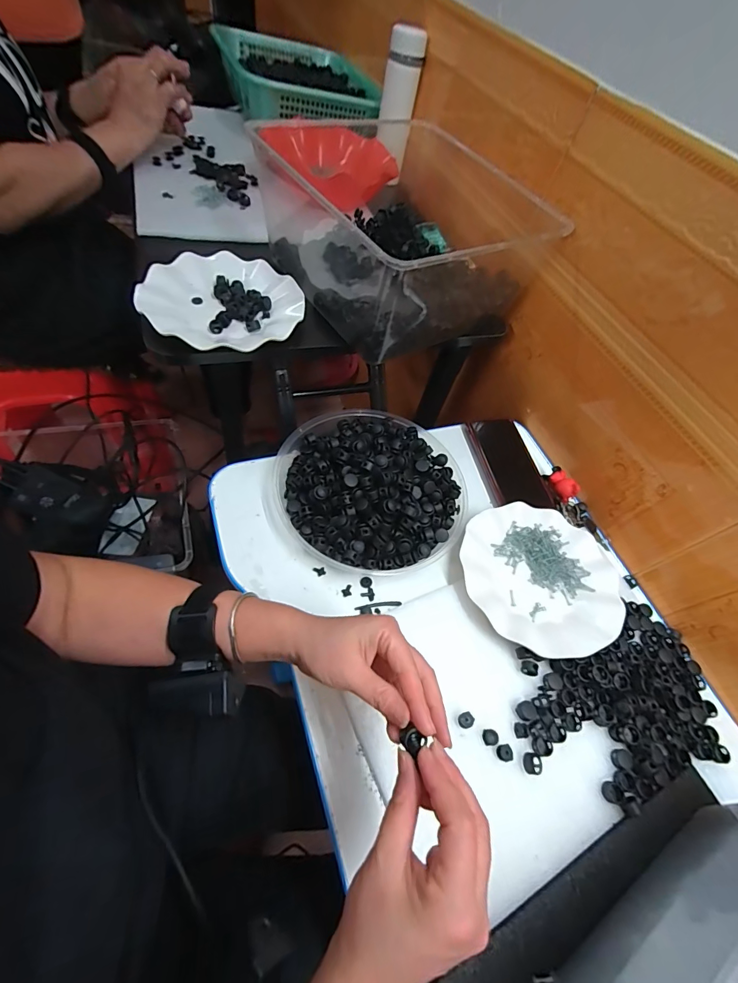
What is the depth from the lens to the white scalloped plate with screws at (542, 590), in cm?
46.4
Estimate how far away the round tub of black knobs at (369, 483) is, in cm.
48.2
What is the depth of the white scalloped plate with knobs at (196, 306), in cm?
49.0
